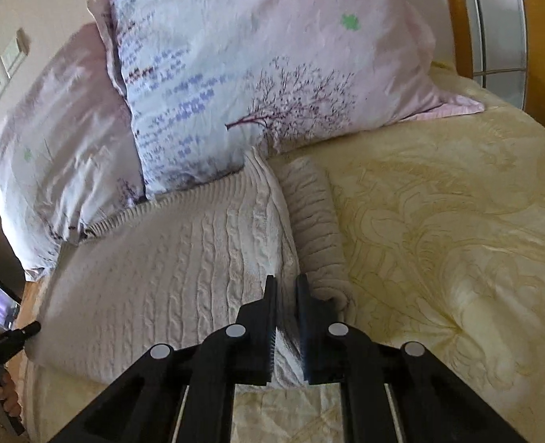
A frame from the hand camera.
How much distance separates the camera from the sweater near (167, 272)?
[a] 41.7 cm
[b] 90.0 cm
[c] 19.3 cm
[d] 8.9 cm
[c]

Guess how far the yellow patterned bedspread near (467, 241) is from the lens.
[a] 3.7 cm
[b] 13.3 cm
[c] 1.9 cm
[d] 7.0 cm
[b]

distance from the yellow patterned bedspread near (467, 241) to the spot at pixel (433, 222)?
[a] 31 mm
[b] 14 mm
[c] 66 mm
[a]

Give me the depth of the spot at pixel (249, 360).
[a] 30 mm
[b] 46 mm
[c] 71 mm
[c]

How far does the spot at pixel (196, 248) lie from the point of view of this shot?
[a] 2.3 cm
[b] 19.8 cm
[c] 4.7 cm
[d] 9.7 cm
[b]

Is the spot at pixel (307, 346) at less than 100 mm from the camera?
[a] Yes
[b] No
[a]

